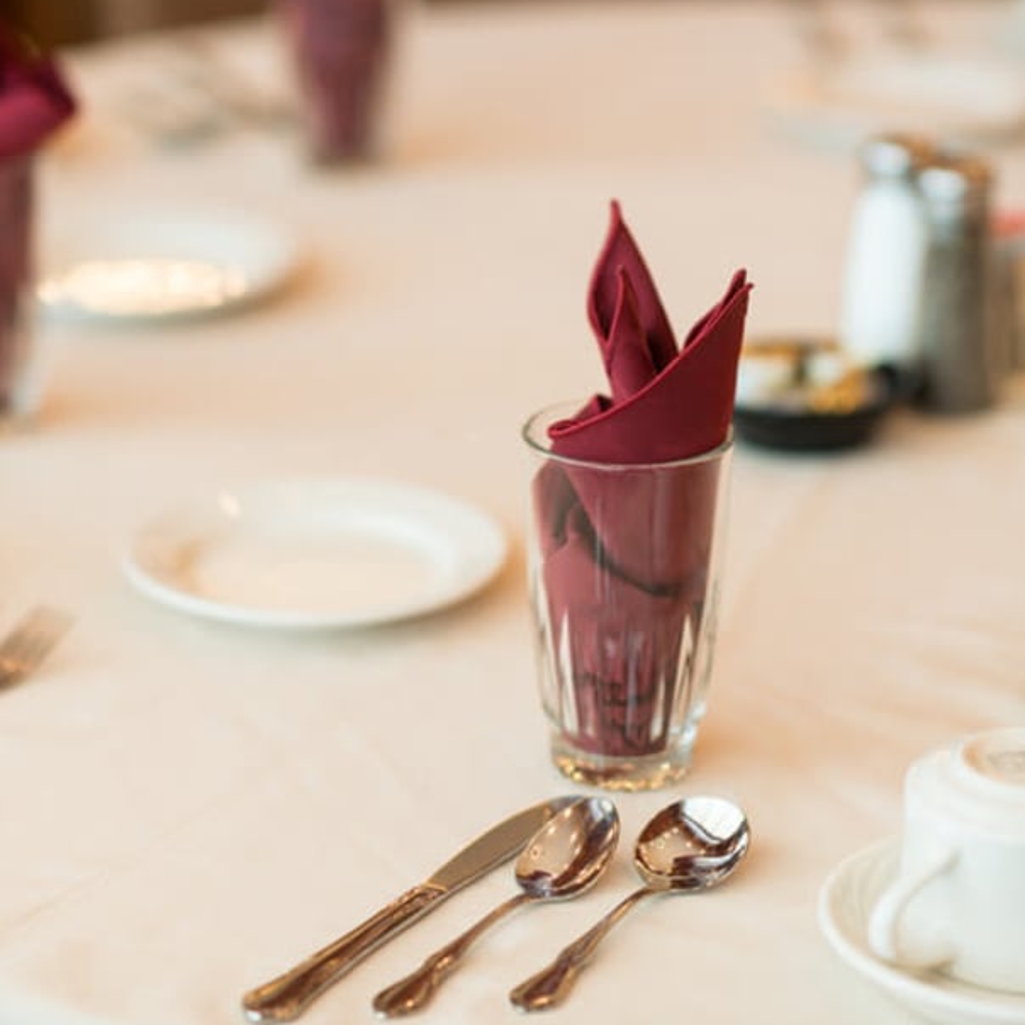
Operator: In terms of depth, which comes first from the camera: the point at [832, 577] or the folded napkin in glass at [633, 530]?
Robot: folded napkin in glass at [633, 530]
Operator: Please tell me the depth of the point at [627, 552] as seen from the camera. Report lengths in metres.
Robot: 1.2
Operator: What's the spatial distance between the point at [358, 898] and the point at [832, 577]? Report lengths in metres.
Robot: 0.4
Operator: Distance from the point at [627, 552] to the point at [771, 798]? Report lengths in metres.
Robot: 0.1
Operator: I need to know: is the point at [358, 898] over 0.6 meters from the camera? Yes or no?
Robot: yes
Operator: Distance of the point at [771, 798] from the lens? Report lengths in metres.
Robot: 1.2
